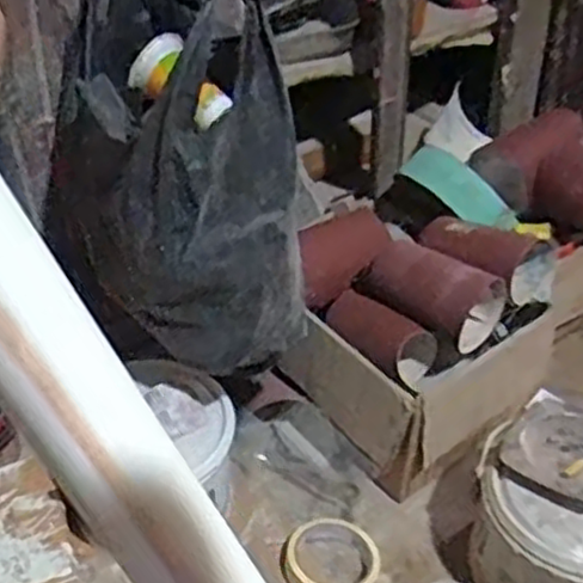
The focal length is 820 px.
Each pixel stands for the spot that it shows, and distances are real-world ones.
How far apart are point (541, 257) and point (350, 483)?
325 mm

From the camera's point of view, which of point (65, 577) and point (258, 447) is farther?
point (258, 447)

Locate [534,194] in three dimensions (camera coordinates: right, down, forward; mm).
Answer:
(308, -122, 1093)

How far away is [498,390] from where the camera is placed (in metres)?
0.900

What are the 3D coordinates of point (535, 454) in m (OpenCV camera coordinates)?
(0.231, 0.157, 0.796)

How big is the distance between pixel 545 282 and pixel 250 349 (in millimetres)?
357

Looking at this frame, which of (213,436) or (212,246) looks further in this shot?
(213,436)

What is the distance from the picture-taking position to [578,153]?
3.468 feet

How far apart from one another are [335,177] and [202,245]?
1.834 feet

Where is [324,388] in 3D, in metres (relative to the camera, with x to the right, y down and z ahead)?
(0.035, 0.109, 0.913)

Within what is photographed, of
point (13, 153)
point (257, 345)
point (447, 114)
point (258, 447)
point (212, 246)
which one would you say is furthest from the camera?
point (447, 114)

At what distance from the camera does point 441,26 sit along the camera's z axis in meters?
1.145

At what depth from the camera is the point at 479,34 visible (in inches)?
44.85

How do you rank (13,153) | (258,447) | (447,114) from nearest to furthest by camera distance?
1. (13,153)
2. (258,447)
3. (447,114)

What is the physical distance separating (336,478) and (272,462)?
7.5cm

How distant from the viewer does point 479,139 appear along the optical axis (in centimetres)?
117.2

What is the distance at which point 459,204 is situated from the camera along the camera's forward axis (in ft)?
3.105

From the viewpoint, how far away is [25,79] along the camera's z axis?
2.714 feet

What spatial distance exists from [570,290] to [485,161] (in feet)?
0.653

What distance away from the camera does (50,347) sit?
0.130 metres

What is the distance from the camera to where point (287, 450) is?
0.955 metres

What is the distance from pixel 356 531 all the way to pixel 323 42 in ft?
1.943

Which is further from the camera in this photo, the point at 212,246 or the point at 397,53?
the point at 397,53
